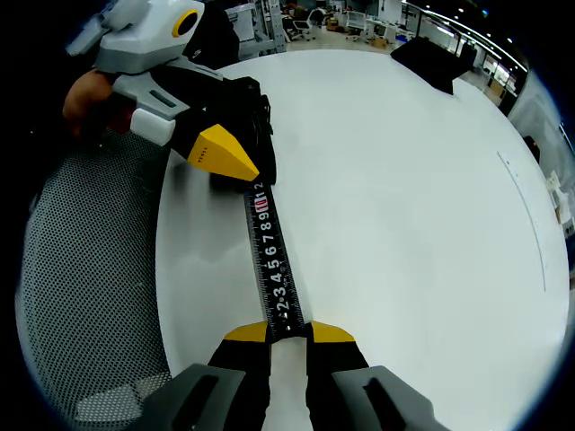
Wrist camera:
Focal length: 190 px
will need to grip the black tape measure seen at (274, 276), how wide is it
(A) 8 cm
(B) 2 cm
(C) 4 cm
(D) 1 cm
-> (B)
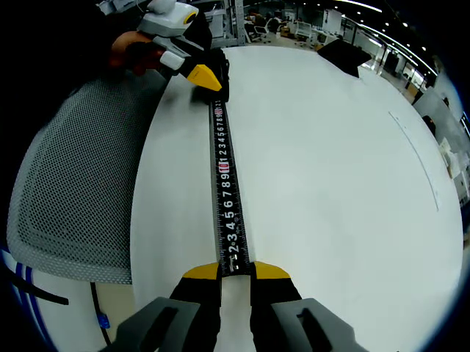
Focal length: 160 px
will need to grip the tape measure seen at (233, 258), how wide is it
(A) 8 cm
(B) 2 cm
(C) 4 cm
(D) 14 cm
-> (B)
